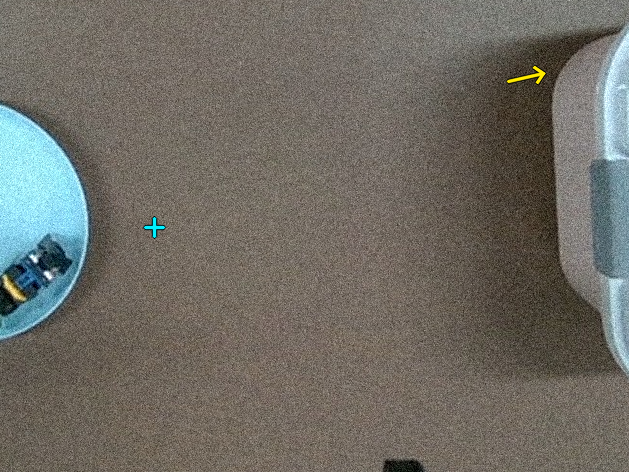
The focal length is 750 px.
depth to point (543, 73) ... 0.550 metres
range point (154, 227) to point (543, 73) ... 0.303 metres
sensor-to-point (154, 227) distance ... 0.549 metres
